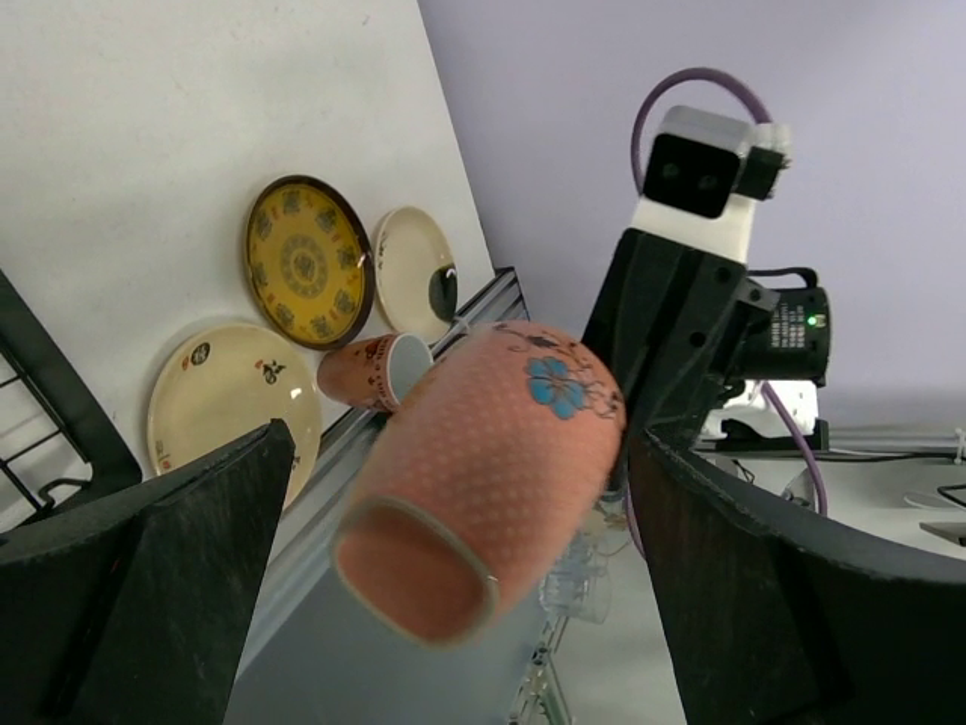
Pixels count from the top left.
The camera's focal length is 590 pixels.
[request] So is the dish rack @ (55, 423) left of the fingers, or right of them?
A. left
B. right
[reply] A. left
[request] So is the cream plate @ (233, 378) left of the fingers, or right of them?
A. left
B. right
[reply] A. left
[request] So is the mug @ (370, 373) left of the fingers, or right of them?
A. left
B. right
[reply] A. left
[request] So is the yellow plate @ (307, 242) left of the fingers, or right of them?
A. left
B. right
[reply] A. left
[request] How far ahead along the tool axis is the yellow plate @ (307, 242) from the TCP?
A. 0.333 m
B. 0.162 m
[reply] A. 0.333 m
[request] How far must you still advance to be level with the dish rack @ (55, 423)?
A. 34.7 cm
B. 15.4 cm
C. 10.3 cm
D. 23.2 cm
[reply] C. 10.3 cm
